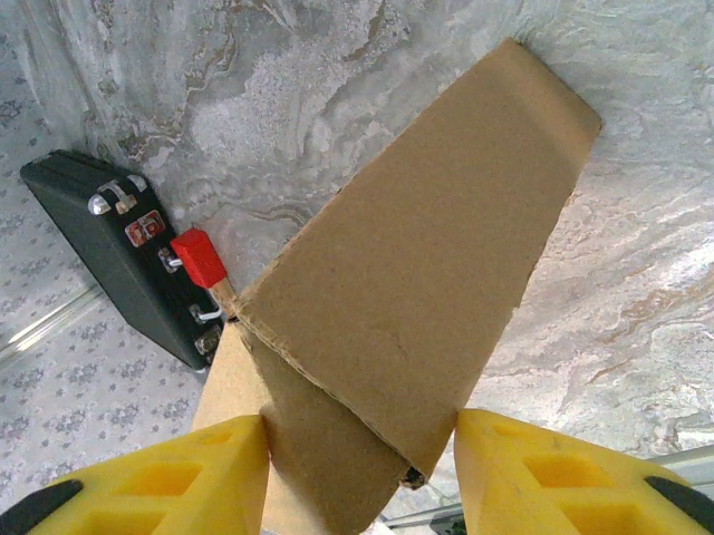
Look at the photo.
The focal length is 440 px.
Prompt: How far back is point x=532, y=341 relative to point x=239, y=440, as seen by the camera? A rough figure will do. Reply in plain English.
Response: Relative to the camera, point x=532, y=341 is deeper than point x=239, y=440 by 0.20 m.

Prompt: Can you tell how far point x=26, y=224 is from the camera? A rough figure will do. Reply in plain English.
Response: From where the picture was taken, point x=26, y=224 is about 0.67 m away.

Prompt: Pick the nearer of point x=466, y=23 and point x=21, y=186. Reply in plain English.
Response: Of point x=466, y=23 and point x=21, y=186, the lower depth value goes to point x=466, y=23.

